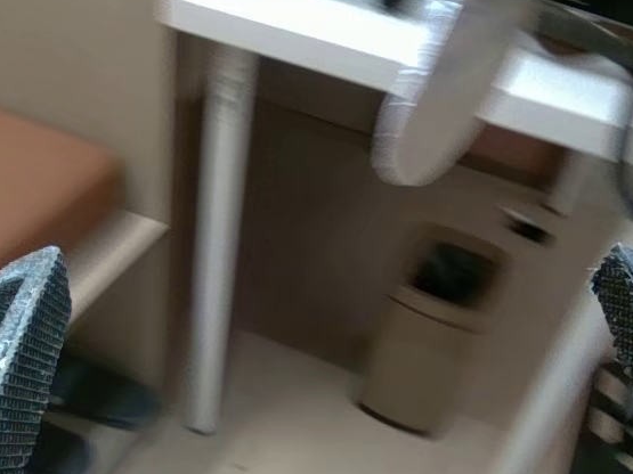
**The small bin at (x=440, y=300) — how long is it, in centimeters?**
Roughly 34.4 cm at its longest.

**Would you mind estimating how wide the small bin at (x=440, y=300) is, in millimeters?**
About 138 mm.

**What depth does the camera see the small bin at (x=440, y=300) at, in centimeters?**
111.0 cm.

